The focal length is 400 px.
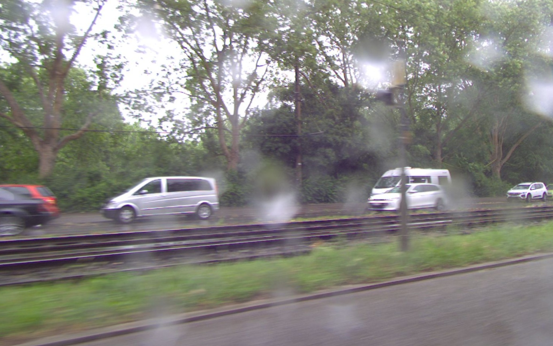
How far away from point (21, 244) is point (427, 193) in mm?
17776

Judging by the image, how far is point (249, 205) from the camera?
23610 mm

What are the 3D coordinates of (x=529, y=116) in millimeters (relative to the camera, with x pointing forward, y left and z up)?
(41401, -27483, 5887)

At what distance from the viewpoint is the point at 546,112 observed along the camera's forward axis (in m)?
45.9

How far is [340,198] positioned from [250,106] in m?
9.29

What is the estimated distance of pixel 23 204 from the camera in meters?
11.5

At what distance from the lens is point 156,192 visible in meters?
16.9

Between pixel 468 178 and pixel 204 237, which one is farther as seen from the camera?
pixel 468 178

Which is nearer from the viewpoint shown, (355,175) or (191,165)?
(191,165)

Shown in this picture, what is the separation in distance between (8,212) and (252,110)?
19.0 m

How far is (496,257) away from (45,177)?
67.6 feet

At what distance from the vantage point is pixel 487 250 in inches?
270

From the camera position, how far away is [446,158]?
3899cm

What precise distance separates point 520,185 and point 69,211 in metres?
33.5

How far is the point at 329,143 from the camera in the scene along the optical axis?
1187 inches

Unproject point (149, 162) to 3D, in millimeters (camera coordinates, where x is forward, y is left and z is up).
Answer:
(23624, 7375, 601)

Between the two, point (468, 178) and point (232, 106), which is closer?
point (232, 106)

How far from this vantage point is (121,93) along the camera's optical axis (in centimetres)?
2742

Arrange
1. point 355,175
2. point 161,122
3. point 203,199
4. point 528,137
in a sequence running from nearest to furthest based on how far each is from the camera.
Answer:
point 203,199
point 355,175
point 161,122
point 528,137

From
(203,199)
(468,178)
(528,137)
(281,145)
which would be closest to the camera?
(203,199)

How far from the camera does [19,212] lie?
11428 mm

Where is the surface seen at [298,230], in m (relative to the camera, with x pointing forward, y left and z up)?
(9.69, -0.55, -1.35)

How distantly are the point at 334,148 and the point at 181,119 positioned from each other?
12.3 metres
